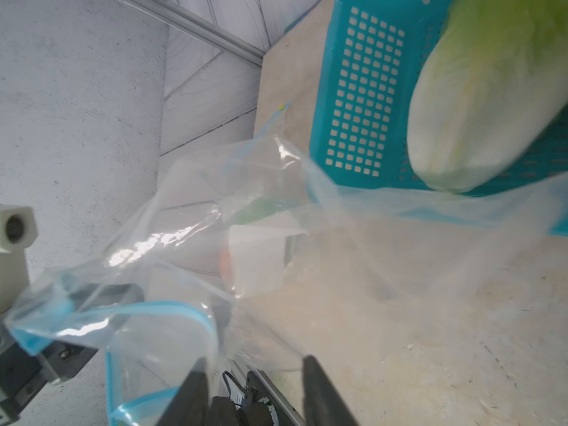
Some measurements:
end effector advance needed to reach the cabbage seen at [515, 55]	4.3 in
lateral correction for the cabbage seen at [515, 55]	right
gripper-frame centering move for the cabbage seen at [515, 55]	right by 6.0 in / up by 4.3 in
